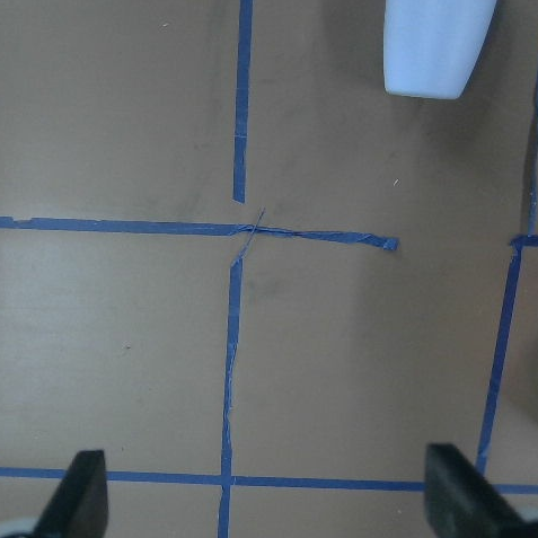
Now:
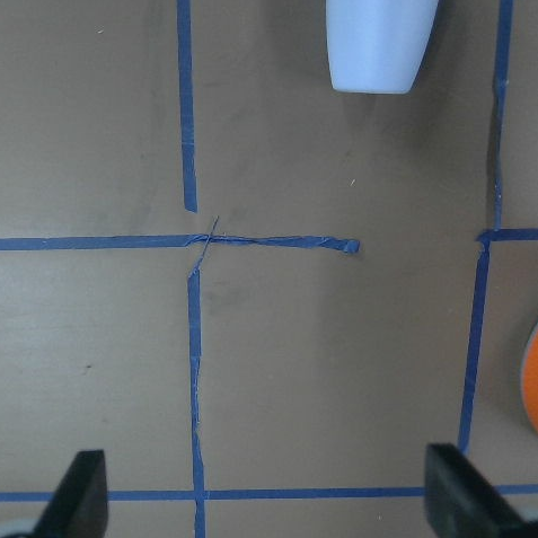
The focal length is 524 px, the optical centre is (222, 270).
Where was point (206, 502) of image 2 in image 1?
[232, 487]
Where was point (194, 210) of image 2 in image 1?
[242, 201]
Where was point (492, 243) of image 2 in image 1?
[524, 248]
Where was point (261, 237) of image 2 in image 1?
[304, 230]
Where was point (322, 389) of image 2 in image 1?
[352, 382]
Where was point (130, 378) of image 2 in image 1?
[167, 361]
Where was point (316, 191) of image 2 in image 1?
[360, 189]
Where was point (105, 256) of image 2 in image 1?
[152, 241]
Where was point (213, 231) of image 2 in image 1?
[259, 222]
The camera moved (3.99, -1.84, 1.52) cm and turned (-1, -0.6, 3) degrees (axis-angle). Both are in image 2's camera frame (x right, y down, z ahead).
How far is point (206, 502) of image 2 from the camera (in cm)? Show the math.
Match in image 1: (232, 487)
Lens distortion: small
Corrected for the turn = (232, 487) rotated by (1, 0.6, -3) degrees = (248, 475)
Disparity in x = 248 - 206 = 42 px
Pixels from centre = 248 - 222 = 26 px
Depth = (focal length × move right - pixels from centre × move ahead) / disparity = (524 × 3.99 - 26 × 1.52) / 42 = (2090.76 - 39.52) / 42 = 2051.24 / 42 = 48.8 cm
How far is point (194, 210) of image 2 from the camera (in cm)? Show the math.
Match in image 1: (242, 201)
Lens distortion: small
Corrected for the turn = (242, 201) rotated by (1, 0.6, -3) degrees = (244, 191)
Disparity in x = 244 - 194 = 50 px
Pixels from centre = 244 - 222 = 22 px
Depth = (focal length × move right - pixels from centre × move ahead) / disparity = (524 × 3.99 - 22 × 1.52) / 50 = (2090.76 - 33.44) / 50 = 2057.32 / 50 = 41.1 cm
